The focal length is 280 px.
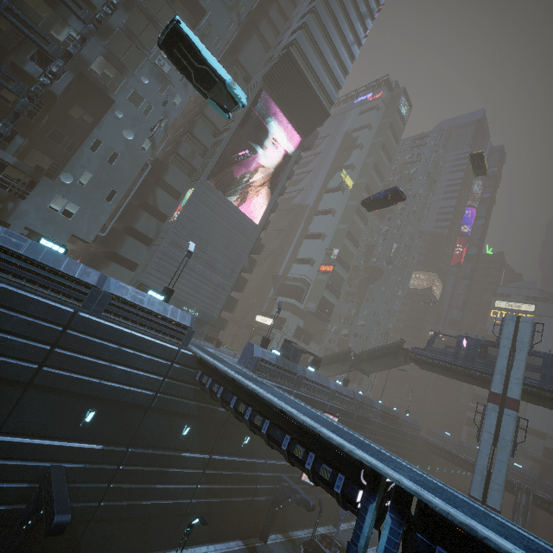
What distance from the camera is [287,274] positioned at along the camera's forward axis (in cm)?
5684

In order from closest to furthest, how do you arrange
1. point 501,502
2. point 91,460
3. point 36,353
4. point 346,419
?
point 36,353
point 91,460
point 501,502
point 346,419

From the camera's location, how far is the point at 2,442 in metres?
12.2

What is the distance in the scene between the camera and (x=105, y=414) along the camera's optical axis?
15.0m

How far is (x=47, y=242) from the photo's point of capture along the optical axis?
46.6 feet

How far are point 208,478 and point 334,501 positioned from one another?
19.1m

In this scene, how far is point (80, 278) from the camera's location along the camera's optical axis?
14008 mm

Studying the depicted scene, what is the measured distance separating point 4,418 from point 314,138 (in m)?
46.1

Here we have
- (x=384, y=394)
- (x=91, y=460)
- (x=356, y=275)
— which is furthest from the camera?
(x=384, y=394)

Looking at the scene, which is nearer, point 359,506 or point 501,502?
point 359,506

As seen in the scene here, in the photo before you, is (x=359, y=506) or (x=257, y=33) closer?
(x=359, y=506)

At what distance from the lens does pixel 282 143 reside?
45312 millimetres

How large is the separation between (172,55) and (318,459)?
18.5 meters

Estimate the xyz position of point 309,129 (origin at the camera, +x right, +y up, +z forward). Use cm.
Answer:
(452, 2003, 3759)

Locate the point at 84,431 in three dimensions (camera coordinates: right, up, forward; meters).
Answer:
(-9.99, -8.06, 14.37)

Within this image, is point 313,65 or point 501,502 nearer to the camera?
point 501,502

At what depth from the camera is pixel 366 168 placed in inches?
2413

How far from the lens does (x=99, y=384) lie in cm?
1448

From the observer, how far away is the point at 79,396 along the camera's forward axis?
46.2 ft

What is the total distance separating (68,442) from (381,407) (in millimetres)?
35727

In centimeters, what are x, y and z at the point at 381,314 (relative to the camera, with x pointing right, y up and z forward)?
(2407, -882, 6341)

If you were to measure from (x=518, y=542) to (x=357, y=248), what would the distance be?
5473cm

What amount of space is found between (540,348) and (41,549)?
341 ft
